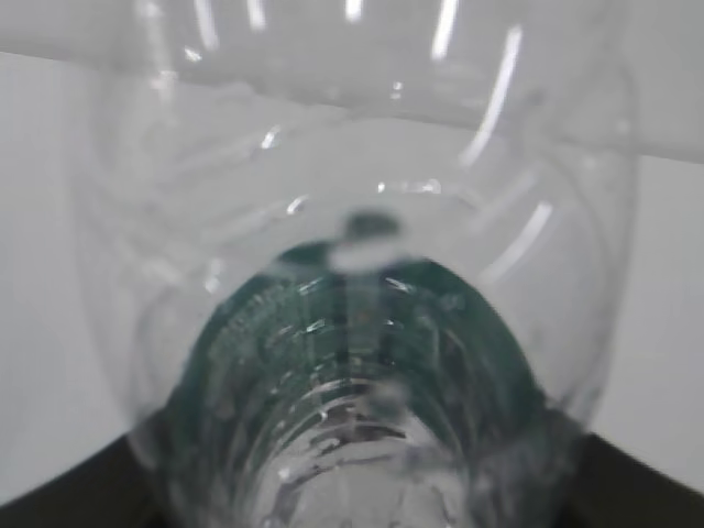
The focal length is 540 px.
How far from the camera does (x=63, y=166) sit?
40.7cm

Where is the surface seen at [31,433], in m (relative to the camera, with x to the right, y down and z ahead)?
(-0.171, 0.100, 0.288)

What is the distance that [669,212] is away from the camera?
19.20 inches

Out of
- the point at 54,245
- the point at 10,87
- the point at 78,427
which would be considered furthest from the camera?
the point at 10,87

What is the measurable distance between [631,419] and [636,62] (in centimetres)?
27.2

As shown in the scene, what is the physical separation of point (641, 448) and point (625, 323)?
94 mm

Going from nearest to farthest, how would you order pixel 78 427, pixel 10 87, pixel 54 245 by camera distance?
pixel 78 427 → pixel 54 245 → pixel 10 87

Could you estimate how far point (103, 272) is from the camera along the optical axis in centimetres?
34.6

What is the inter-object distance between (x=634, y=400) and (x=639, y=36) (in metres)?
0.267

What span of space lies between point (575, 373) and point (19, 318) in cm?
35.1

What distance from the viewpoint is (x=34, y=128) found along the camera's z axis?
16.79 inches

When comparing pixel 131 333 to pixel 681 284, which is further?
pixel 681 284

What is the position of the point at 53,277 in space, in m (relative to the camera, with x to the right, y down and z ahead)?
(-0.192, 0.021, 0.348)

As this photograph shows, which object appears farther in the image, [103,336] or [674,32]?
[674,32]

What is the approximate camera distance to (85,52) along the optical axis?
42.4cm

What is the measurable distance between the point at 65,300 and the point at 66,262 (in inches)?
1.19

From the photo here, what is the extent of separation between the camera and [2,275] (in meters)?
0.343

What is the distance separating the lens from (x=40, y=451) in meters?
0.283

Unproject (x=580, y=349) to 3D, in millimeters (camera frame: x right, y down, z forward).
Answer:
(153, 71, 368)

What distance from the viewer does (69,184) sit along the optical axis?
0.397 metres

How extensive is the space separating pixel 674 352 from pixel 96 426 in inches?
15.05

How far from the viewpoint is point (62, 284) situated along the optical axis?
0.346 meters
